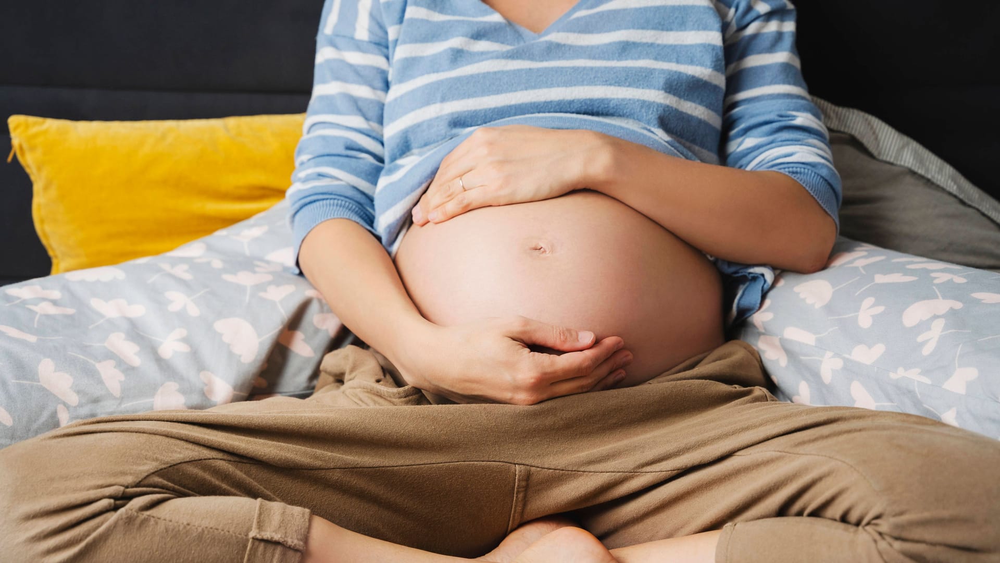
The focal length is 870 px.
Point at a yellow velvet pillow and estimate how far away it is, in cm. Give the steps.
Position in the image: (149, 179)
Endpoints: (33, 197), (293, 161)
Size in the image = √((293 - 33)² + (197 - 161)²) = 262 px
Real size ≈ 28.0 cm
Distance from the camera = focal length × real size / size in the image = 870 × 28.0 / 262 = 93.0 cm
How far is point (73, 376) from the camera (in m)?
0.644
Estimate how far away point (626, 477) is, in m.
0.576
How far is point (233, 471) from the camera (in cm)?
52.8
